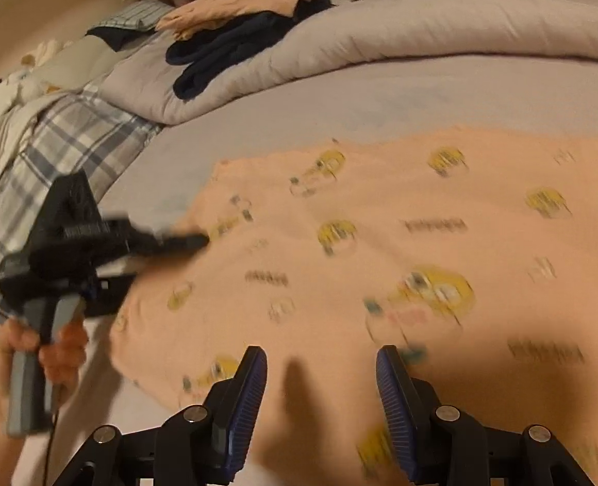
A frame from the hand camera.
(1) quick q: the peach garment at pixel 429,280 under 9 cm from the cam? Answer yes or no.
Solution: no
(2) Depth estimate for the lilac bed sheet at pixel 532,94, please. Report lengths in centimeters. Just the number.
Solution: 20.9
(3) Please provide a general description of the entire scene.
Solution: A peach-coloured fabric with a yellow cartoon print is spread out on a pale bed, with gripper jaws visible in the foreground. At the left, a hand holds a second dark gripping device close to the fabric. Bedding and folded clothes lie towards the back, and a plaid fabric is visible on the left.
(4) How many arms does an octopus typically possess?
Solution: An octopus typically possesses eight arms.
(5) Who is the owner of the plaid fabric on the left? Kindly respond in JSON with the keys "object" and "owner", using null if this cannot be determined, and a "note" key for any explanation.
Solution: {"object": "plaid fabric", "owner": null, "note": "The owner cannot be determined from the photo."}
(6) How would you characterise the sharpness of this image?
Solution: The image is somewhat soft and blurry, so fine details are not crisp.
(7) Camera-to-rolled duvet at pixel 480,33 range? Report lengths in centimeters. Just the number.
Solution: 26.2
